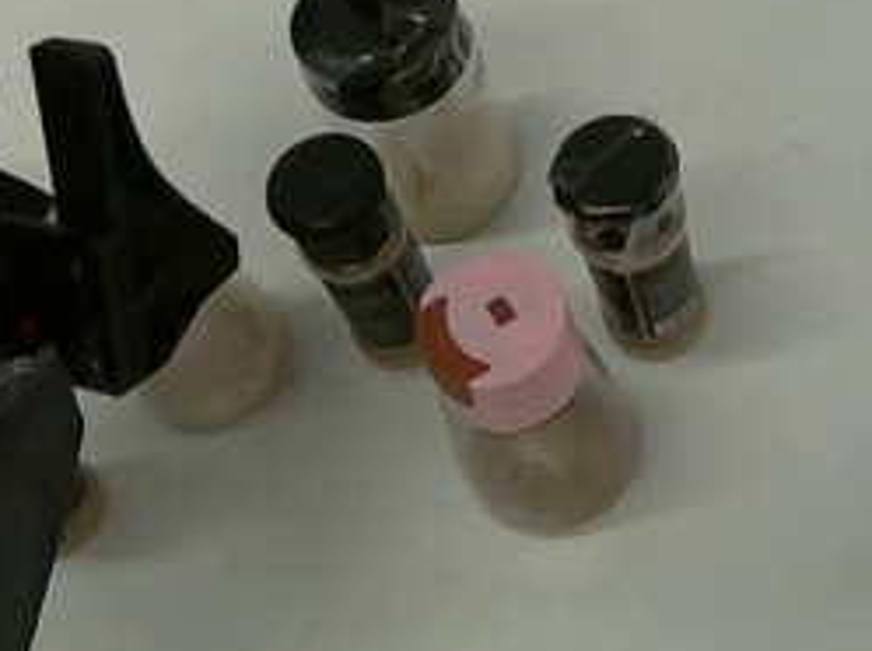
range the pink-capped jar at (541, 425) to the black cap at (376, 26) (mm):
149
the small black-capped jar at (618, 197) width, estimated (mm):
34
